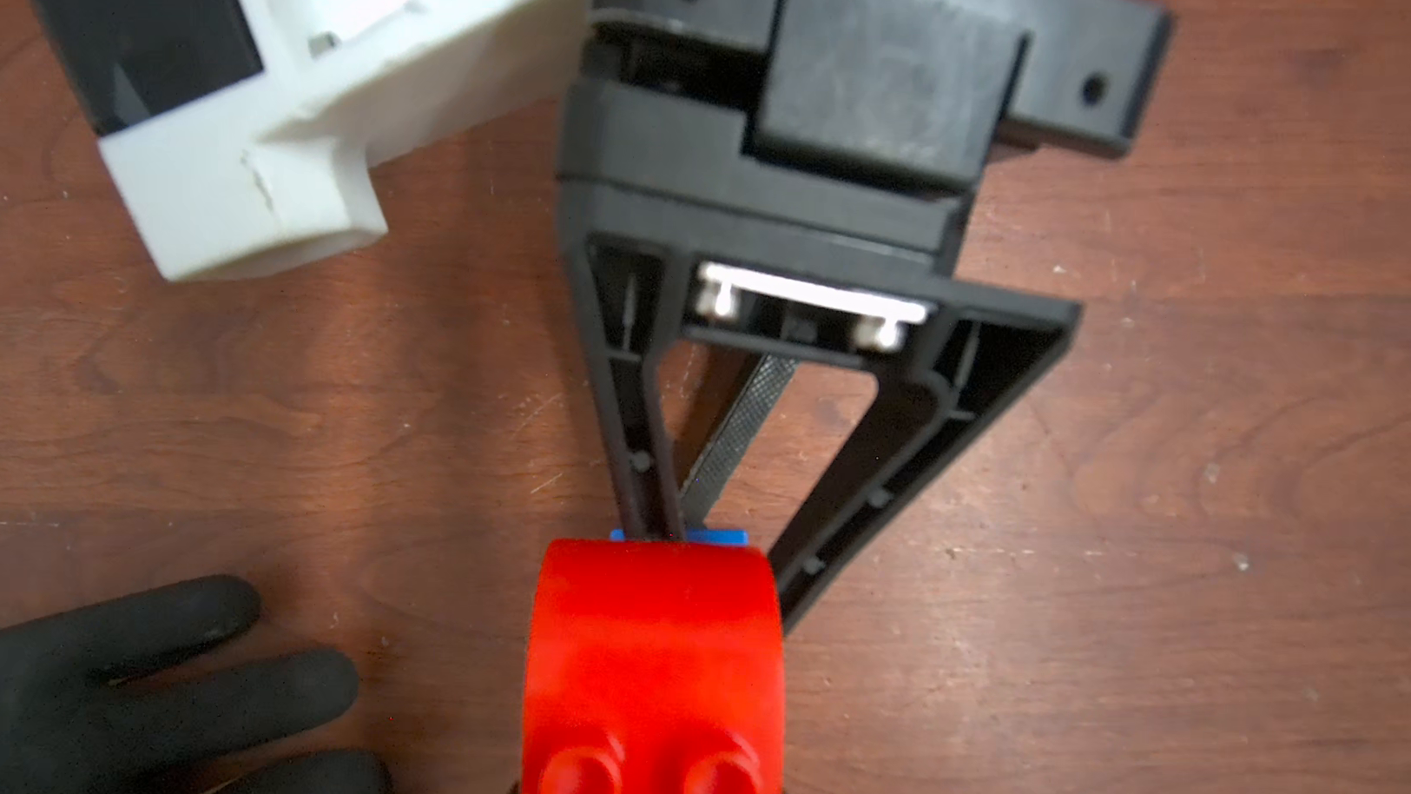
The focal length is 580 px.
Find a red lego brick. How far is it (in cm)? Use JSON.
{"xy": [654, 686], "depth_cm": 7.6}
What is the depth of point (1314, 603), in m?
0.17
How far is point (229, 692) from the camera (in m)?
0.16
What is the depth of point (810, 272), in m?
0.08
